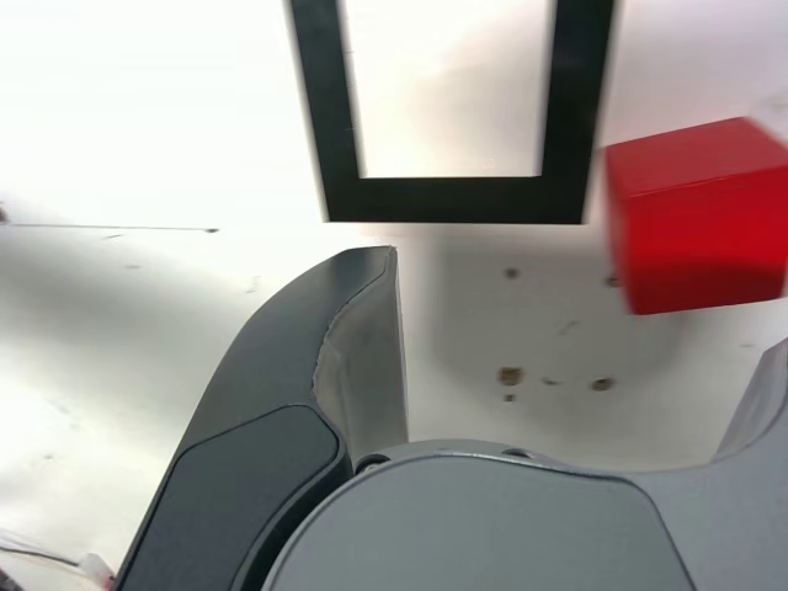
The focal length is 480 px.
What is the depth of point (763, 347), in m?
0.185
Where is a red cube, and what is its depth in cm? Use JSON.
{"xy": [696, 216], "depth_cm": 12.0}
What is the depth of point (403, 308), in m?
0.210
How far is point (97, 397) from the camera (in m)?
0.300
